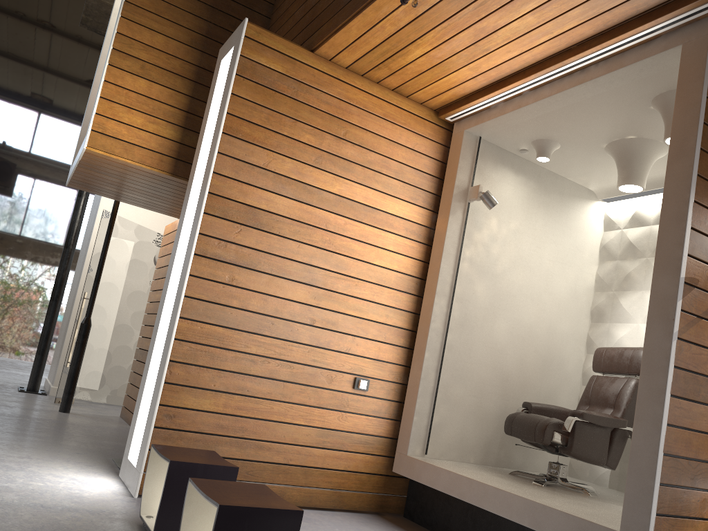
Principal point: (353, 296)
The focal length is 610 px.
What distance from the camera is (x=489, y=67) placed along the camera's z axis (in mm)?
3989

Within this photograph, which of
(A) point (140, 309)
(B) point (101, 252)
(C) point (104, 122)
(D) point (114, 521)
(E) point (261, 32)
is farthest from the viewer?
(A) point (140, 309)

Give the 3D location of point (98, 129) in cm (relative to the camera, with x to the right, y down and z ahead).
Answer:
(-193, -126, 464)

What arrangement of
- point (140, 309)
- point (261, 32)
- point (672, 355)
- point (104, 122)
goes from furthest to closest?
point (140, 309)
point (104, 122)
point (261, 32)
point (672, 355)

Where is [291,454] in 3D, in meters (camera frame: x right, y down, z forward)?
(-0.42, 1.06, 4.09)

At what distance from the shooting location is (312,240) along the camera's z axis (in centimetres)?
420

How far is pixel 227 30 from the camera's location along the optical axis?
5168 millimetres

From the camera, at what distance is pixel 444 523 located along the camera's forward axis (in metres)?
4.12

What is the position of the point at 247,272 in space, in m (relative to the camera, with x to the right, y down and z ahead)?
(-0.69, -0.15, 3.96)

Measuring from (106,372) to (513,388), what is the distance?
512 centimetres

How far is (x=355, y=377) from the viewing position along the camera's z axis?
4.34 meters

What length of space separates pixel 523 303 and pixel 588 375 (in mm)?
905

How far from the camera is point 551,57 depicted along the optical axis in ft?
12.3

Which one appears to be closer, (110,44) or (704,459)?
(704,459)

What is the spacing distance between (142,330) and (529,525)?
16.7ft

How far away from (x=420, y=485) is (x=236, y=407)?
149 centimetres

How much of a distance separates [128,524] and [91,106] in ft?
14.5

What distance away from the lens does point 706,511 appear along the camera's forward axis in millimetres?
2926

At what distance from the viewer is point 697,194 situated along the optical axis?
295 centimetres

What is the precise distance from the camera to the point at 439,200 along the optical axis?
4745mm

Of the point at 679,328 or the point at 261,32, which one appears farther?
the point at 261,32

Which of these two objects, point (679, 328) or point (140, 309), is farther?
point (140, 309)

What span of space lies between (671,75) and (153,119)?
3.65m
